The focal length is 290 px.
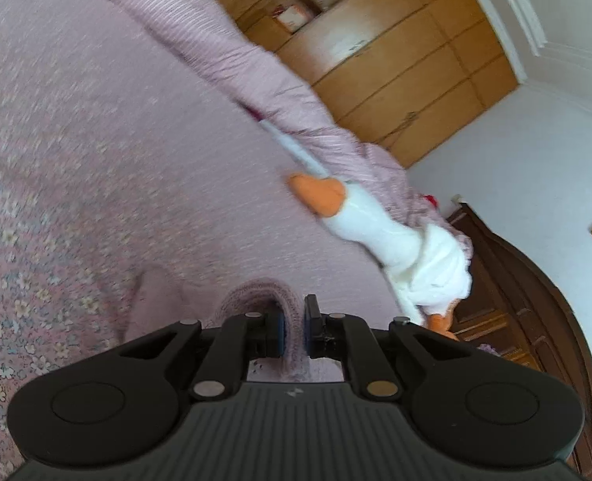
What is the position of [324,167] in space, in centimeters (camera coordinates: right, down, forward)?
(8.5, -21.7, 86.2)

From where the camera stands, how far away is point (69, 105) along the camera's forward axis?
0.696ft

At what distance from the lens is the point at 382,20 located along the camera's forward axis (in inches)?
72.88

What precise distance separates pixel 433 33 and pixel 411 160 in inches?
50.99

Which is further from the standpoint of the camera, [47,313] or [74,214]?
[74,214]

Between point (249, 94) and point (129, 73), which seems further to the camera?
point (249, 94)

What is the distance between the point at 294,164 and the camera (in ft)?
2.449

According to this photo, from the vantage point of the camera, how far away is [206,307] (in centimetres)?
23.6

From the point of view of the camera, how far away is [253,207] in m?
0.433

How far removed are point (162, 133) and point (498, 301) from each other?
5.513 ft

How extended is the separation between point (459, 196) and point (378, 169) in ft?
4.212

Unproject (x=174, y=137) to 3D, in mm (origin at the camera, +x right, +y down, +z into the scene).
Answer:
(-161, -136, 353)

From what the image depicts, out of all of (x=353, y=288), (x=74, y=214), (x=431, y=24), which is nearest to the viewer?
(x=74, y=214)

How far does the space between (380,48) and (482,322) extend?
2170 mm

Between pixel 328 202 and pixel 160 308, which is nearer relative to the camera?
pixel 160 308

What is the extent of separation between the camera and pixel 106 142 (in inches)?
9.50

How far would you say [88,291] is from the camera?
161mm

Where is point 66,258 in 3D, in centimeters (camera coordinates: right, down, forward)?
(-15.6, 1.3, 15.7)

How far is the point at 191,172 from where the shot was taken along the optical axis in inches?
13.65

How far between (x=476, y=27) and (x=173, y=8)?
277.3cm

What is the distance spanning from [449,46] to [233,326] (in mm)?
2914

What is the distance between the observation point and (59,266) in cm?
14.9

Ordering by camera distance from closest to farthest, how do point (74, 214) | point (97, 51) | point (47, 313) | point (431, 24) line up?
point (47, 313)
point (74, 214)
point (97, 51)
point (431, 24)
